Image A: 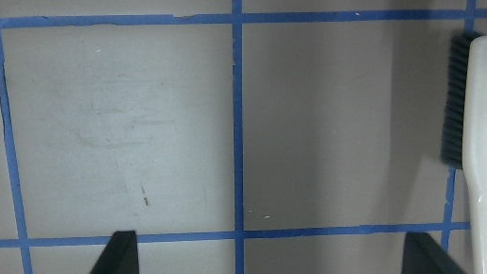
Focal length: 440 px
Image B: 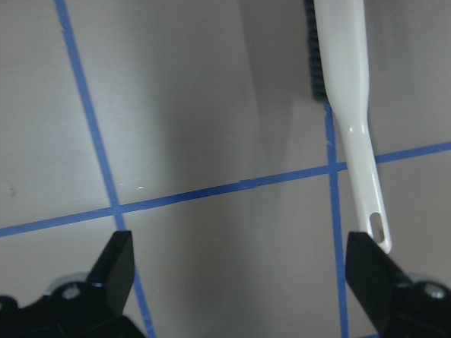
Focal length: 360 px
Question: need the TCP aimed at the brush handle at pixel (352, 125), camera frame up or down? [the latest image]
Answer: up

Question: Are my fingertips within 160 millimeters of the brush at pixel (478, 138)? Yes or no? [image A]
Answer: no

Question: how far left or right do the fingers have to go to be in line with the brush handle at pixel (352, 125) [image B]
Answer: 106 millimeters right

